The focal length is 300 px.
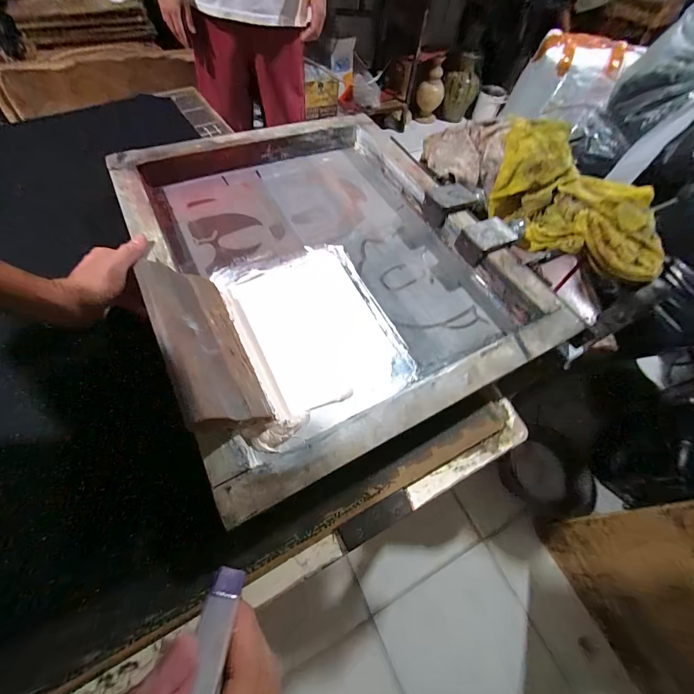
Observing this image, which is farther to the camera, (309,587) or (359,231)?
(309,587)

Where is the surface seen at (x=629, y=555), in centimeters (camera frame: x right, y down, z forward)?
(67.0, 49.6, 72.1)

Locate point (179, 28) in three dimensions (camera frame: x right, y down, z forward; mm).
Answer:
(-566, -1076, 1027)

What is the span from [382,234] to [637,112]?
769 mm

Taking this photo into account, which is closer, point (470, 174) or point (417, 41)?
point (470, 174)

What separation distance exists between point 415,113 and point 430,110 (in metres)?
0.124

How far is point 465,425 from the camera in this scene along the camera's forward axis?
1.182ft

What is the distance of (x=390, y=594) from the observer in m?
0.865

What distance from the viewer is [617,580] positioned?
76.3 cm

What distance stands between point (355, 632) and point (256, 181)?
1.115 m

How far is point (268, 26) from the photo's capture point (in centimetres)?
100.2

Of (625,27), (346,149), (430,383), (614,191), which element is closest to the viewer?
(430,383)

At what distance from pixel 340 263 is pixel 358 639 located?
96.6 centimetres

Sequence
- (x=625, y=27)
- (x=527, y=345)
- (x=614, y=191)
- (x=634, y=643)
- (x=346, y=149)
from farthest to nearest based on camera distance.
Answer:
(x=625, y=27) > (x=634, y=643) > (x=346, y=149) > (x=614, y=191) > (x=527, y=345)

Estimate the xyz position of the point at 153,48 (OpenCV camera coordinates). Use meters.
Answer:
(-0.784, -1.209, 1.230)

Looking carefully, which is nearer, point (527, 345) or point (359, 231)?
point (527, 345)

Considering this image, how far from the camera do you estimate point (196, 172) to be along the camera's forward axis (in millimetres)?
535

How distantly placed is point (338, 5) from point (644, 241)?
2008mm

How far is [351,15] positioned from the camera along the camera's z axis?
1.624 m

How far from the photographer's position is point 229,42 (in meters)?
1.047

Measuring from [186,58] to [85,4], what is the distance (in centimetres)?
40.7

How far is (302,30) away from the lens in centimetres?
105.1

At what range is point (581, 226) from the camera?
456 mm
